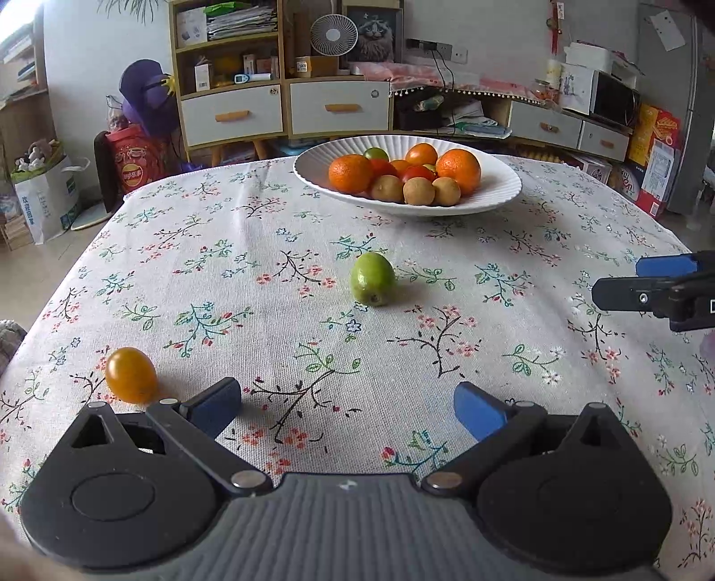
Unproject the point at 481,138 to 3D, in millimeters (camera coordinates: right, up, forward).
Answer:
(566, 704, 1194)

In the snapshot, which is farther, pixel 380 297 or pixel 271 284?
pixel 271 284

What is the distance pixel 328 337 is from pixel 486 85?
54.21 inches

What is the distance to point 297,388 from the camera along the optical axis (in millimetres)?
155

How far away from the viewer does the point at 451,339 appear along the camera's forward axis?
0.179m

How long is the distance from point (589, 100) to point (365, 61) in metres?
1.090

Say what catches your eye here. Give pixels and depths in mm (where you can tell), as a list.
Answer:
- green fruit [372,279]: 187 mm
- white ribbed bowl [500,189]
- yellow cherry tomato [130,375]: 134 mm

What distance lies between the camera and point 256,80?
3.062ft

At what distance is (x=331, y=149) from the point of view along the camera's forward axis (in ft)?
1.077

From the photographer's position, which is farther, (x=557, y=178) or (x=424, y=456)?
(x=557, y=178)

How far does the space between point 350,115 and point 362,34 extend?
43.4 centimetres

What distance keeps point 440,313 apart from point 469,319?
0.71 inches

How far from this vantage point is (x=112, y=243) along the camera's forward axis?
0.883 feet

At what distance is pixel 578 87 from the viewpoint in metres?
1.075

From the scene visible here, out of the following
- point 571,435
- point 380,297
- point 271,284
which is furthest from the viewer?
point 271,284

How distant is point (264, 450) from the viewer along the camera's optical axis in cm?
13.0

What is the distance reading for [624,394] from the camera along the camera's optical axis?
0.139 m

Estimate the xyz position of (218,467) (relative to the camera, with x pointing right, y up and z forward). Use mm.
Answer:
(-28, -35, 63)
